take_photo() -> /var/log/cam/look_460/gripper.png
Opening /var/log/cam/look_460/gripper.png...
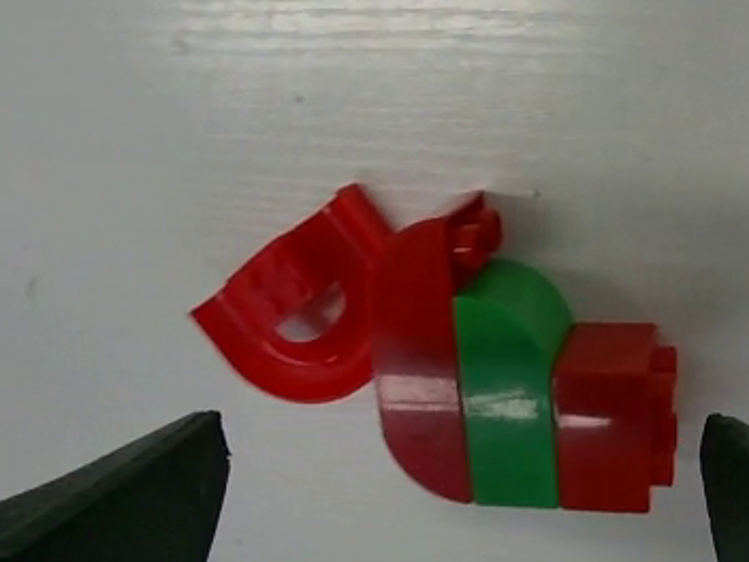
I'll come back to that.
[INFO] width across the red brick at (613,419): 2.4cm.
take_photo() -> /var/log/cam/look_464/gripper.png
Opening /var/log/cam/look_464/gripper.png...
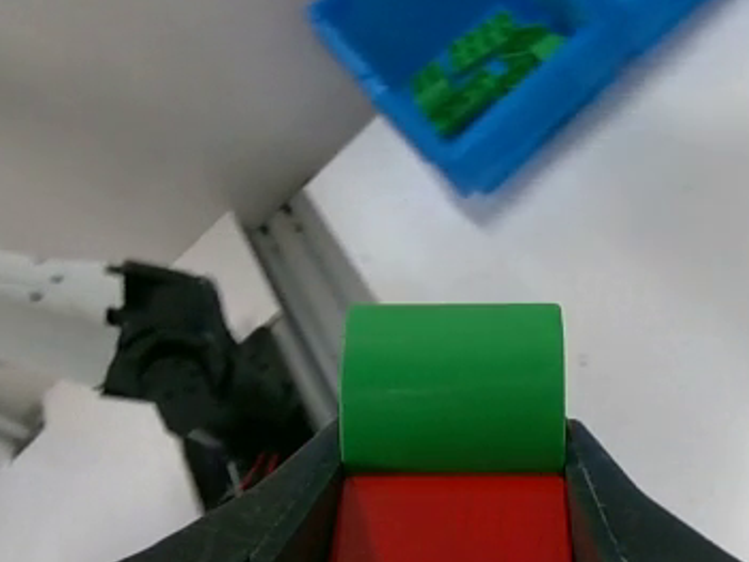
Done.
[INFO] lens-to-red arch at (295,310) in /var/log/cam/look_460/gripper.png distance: 19.5cm.
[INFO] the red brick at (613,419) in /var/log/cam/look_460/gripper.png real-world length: 4.0cm.
